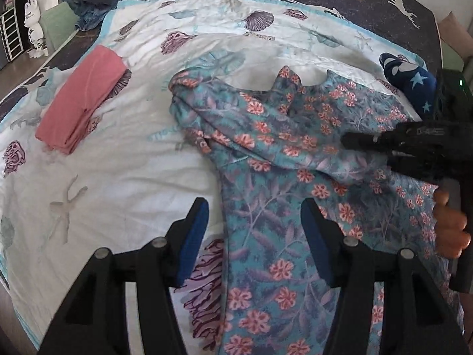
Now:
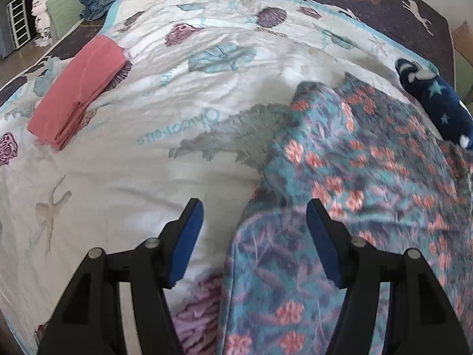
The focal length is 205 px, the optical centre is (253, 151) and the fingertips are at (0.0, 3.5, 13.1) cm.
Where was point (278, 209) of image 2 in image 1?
[268, 181]
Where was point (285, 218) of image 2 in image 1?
[274, 190]
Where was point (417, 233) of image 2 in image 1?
[396, 206]
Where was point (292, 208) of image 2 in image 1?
[280, 182]
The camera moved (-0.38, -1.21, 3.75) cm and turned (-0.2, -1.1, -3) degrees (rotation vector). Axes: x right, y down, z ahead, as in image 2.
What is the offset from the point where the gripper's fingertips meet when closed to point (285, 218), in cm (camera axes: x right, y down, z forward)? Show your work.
Same point in image 1: (274, 190)
Lens distortion: small
Without the rotation = (274, 190) rotated by (0.2, 1.1, 3) degrees = (276, 190)
Disparity in y = 190 - 218 = -28 px
Pixels from centre = 190 - 151 = 39 px
Depth = (focal length × move down - pixels from centre × move ahead) / disparity = (205 × (-1.21) - 39 × 3.75) / (-28) = (-248.05 - 146.25) / (-28) = -394.3 / (-28) = 14.1 cm
Right of the camera ≈ 2.3 cm
Down from the camera ≈ 4.8 cm
From the fingertips = (right, down, depth) - fingertips = (2.3, 4.8, 14.1) - (0.0, 3.5, 13.1) = (2.3, 1.3, 1.0) cm
Between the fingers? maybe
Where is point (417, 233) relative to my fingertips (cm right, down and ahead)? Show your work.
Same point in image 1: (396, 206)
Lens distortion: too large to triangulate
Estimated depth ≈ 14.6 cm
Right of the camera ≈ 16.7 cm
Down from the camera ≈ 8.3 cm
From the fingertips = (right, down, depth) - fingertips = (16.7, 8.3, 14.6) - (0.0, 3.5, 13.1) = (16.7, 4.8, 1.5) cm
Between the fingers? no
